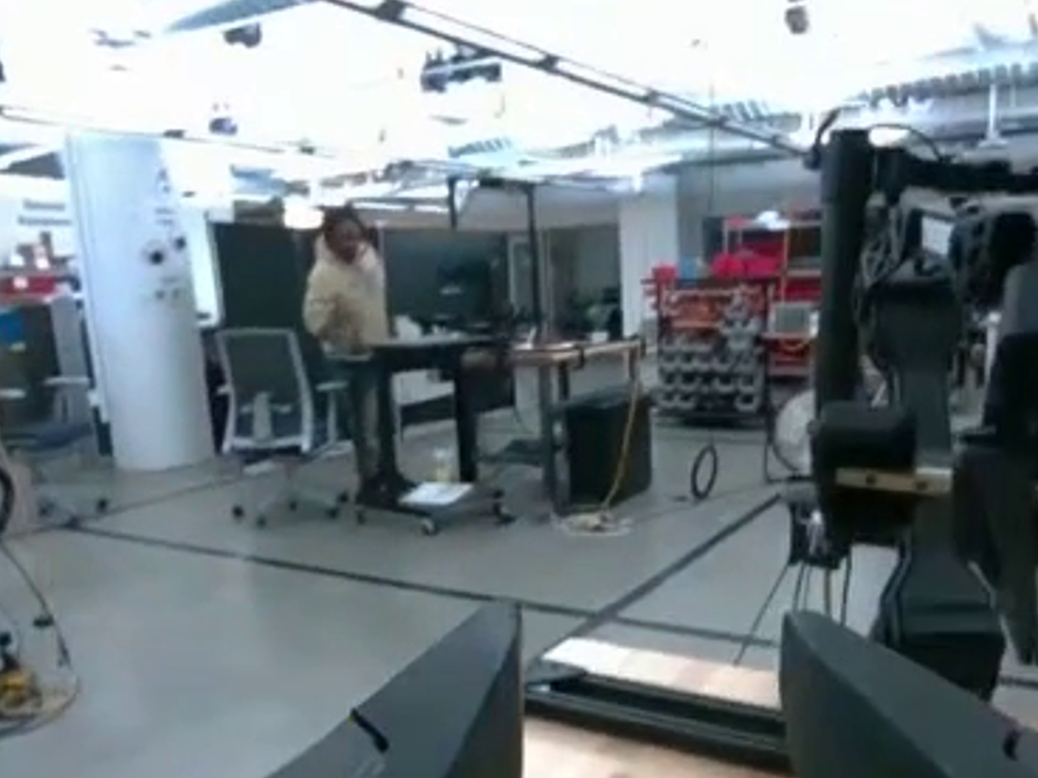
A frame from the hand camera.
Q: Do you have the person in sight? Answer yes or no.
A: Yes.
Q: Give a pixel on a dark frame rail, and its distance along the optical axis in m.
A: x=661, y=697, 0.84m
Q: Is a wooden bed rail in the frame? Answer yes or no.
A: No.
